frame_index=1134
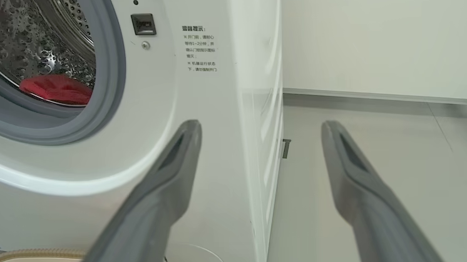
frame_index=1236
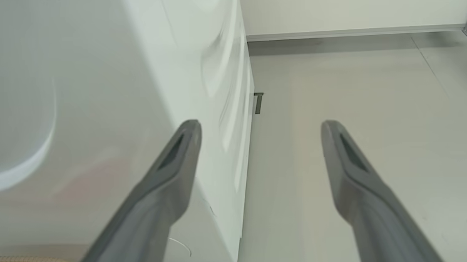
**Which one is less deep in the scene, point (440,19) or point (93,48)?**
point (93,48)

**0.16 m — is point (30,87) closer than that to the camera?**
no

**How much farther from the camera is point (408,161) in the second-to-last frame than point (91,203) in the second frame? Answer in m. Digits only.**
0.401

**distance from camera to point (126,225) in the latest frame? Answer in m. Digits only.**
0.069

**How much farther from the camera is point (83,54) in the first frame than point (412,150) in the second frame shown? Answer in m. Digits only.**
0.151

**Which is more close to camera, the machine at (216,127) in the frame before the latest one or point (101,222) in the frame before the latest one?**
machine at (216,127) in the frame before the latest one

